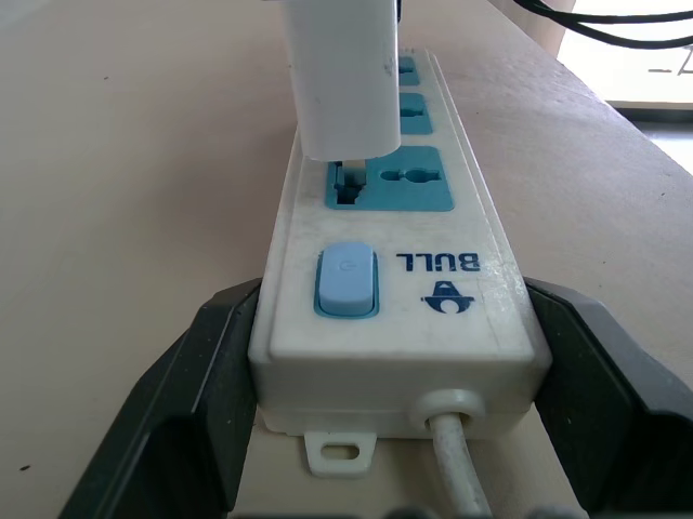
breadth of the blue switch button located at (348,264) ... 12 mm.
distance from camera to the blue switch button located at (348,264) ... 91 mm.
